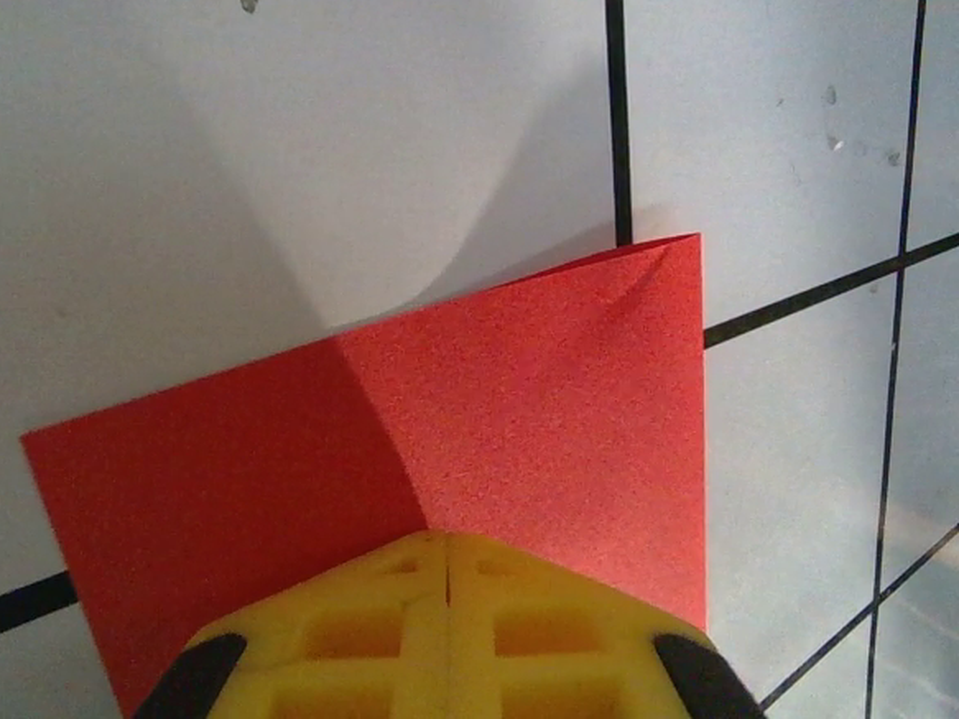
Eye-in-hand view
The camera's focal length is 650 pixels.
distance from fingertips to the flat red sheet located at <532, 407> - 26mm
